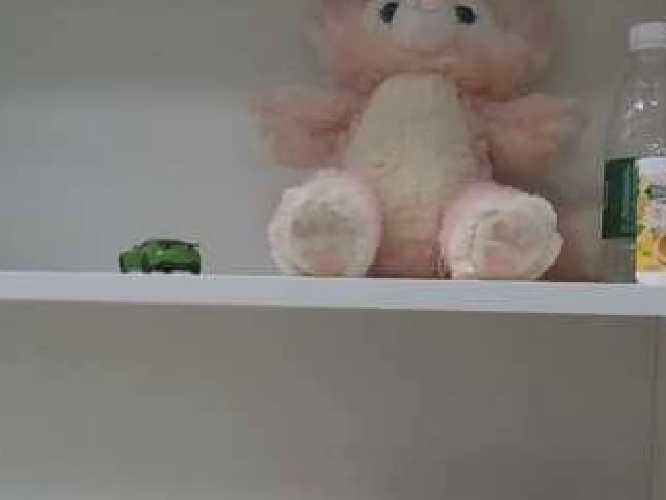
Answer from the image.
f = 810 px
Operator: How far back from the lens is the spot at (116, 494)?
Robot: 778 mm.
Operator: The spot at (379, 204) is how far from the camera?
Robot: 580 mm.
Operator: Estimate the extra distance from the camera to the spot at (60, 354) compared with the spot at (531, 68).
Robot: 155 mm.
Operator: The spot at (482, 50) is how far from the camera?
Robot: 616 mm.
